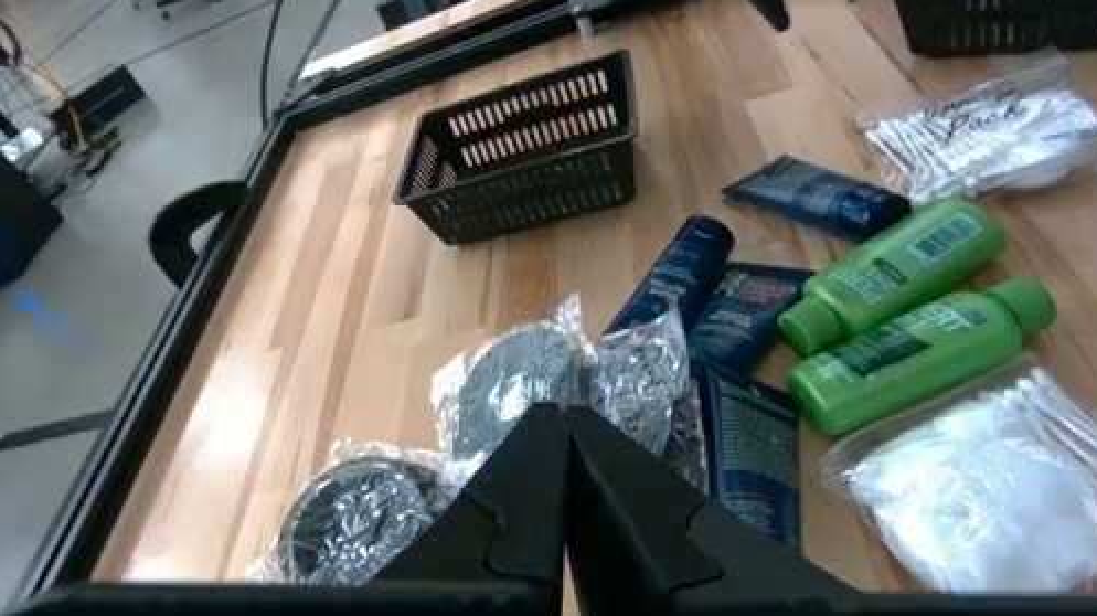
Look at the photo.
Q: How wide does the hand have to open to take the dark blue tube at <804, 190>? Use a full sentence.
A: From the image, the width of the dark blue tube at <804, 190> is estimated at 2.9 cm.
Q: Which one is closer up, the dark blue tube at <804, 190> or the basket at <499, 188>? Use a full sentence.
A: Of the basket at <499, 188> and the dark blue tube at <804, 190>, the one nearer the lens is the dark blue tube.
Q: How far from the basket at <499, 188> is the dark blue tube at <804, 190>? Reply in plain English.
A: Straight-line distance, the dark blue tube at <804, 190> to the basket at <499, 188>: 17.0 cm.
